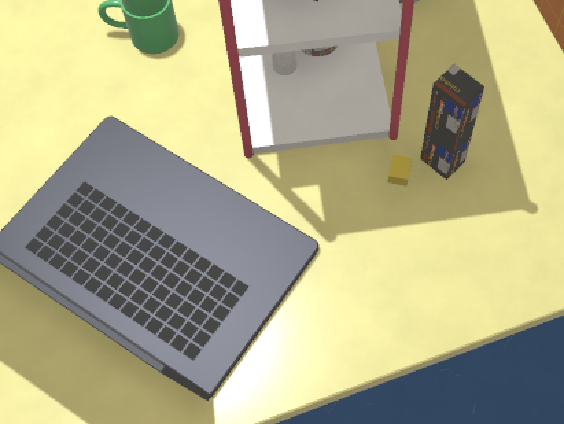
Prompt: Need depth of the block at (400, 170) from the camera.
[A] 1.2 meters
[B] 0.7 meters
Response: A

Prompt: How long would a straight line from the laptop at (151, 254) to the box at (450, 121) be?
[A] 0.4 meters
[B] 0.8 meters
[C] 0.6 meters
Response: A

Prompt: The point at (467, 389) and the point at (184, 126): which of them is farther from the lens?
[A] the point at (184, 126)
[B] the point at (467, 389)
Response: B

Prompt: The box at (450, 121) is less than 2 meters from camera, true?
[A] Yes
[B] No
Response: A

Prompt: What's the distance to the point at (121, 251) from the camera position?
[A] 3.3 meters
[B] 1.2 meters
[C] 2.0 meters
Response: B

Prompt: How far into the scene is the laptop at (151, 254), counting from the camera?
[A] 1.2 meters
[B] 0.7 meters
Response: A

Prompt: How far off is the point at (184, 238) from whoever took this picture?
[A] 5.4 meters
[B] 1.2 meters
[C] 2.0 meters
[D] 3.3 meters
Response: B

